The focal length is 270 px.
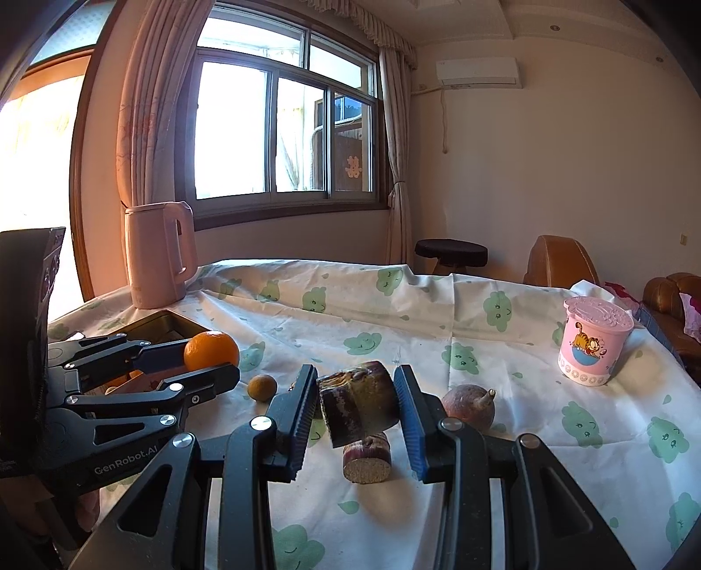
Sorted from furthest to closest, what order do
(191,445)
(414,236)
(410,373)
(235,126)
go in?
(414,236)
(235,126)
(410,373)
(191,445)

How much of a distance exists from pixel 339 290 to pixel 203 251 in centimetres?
107.1

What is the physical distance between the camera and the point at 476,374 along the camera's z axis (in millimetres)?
269

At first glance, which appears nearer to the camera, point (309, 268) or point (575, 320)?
point (575, 320)

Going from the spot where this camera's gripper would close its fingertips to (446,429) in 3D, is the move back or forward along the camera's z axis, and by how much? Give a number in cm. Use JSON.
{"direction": "back", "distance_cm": 5.6}

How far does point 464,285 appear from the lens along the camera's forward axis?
388mm

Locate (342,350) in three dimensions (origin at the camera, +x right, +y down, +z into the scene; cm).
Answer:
(-1.3, 5.8, 32.4)

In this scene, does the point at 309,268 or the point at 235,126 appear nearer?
the point at 309,268

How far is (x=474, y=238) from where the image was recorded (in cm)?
222.9

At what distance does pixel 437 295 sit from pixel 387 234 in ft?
6.94

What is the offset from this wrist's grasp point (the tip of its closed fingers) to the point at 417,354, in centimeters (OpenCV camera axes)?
(7.6, 2.6, 18.6)

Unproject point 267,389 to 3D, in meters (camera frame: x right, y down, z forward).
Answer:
(-0.080, 0.081, 0.234)

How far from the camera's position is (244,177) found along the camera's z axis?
4.434 feet

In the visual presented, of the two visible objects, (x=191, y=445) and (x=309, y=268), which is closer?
(x=191, y=445)

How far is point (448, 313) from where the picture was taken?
0.36 meters

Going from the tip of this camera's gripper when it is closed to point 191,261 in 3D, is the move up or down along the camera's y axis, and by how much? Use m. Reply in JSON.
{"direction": "up", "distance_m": 0.119}

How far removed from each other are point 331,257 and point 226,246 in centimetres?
81.2

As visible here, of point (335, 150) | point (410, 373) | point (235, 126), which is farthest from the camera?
point (335, 150)

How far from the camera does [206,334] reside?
0.519 ft

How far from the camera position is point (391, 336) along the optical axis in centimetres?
35.9

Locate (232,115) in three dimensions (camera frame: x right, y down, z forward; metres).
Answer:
(-0.686, -1.063, 1.147)

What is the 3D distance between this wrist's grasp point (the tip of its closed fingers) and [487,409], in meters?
0.12

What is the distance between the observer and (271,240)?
1.50 meters

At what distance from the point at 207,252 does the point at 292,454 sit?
4.504 feet

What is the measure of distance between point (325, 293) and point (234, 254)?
1096 millimetres

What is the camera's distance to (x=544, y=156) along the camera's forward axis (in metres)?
1.57

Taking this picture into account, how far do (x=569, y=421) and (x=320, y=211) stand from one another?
177.0cm
